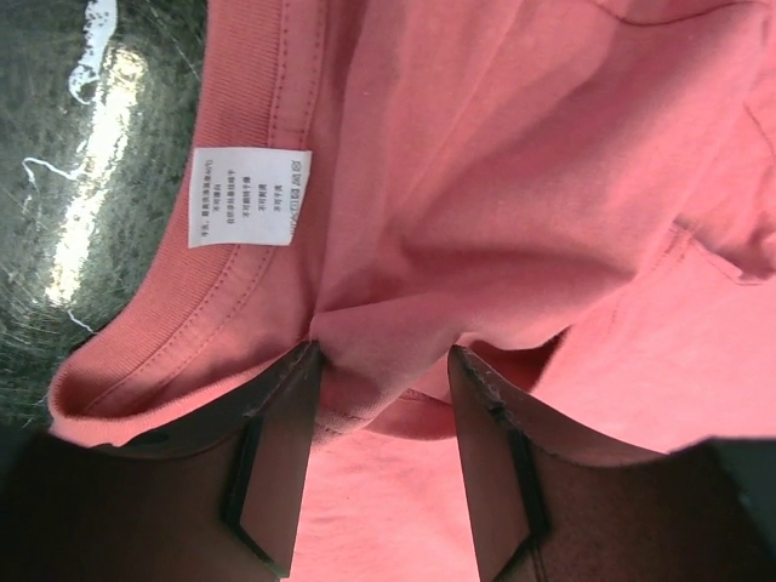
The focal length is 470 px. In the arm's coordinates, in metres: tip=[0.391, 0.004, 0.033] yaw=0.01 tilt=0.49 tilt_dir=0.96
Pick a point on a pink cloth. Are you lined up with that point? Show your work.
Pink cloth: at (537, 170)
Where the gripper would land: (383, 356)
Offset right in the picture ≈ 0.043 m
Offset up in the picture ≈ 0.058 m
Picture right, in the arm's axes = (cos(yaw), sin(yaw)) = (cos(0.01), sin(0.01)) = (1.000, 0.010)
Picture up, in the arm's axes = (-sin(yaw), cos(yaw)) = (-0.010, 1.000)
Move = offset right × picture right + offset up × picture up = 0.043 × (1.000, 0.010) + 0.058 × (-0.010, 1.000) = (0.042, 0.058) m
Target = tip + move = (0.391, 0.004) + (0.042, 0.058) = (0.433, 0.062) m
Distance to move = √(0.042² + 0.058²) = 0.072 m
Lined up (within 0.02 m)? 0.072 ≥ 0.02, so no
